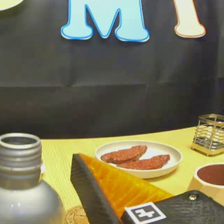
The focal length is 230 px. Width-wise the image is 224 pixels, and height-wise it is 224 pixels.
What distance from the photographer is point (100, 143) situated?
625mm

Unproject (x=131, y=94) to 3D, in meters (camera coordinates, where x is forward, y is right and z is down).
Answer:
(0.781, 0.065, -0.064)

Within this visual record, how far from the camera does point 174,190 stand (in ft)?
1.22

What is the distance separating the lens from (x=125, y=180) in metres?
0.13

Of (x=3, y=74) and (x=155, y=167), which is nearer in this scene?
(x=155, y=167)

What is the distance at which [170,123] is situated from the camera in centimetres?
87.3

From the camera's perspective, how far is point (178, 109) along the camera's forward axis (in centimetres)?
87.9

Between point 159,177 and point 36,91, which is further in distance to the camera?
point 36,91

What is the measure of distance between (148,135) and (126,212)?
0.65 meters

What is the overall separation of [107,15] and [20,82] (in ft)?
1.26

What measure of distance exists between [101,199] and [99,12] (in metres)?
0.72

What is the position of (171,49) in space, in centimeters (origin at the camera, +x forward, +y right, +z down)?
(83.6, 24.1, -24.9)

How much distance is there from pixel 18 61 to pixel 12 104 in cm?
14.9

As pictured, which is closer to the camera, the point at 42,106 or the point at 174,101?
the point at 42,106

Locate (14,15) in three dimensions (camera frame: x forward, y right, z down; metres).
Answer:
(0.591, -0.279, -0.331)

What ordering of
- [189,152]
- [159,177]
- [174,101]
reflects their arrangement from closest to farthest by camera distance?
1. [159,177]
2. [189,152]
3. [174,101]

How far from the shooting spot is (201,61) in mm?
908

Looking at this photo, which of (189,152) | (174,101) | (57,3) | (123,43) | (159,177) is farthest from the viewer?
(174,101)

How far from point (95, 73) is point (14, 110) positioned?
11.06 inches

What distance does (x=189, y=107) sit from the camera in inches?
35.50

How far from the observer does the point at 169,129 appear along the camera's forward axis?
87.6cm

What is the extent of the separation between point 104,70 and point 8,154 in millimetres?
643

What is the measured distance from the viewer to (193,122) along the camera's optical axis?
924 mm
